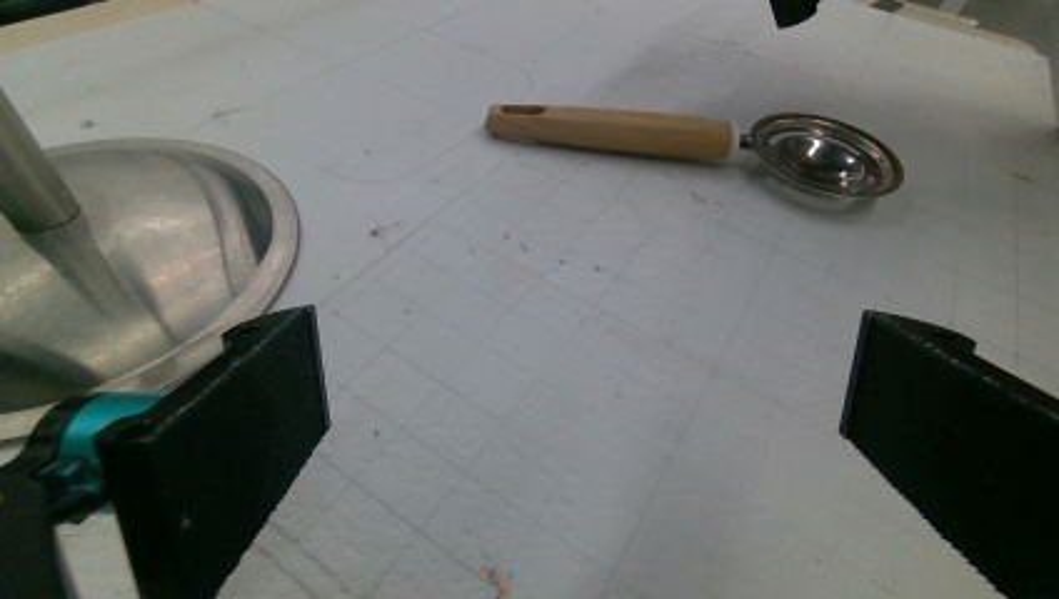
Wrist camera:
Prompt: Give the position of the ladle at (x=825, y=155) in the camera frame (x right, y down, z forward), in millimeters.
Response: (156, -76, 284)

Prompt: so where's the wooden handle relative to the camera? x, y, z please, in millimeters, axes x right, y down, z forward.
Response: (50, -84, 268)

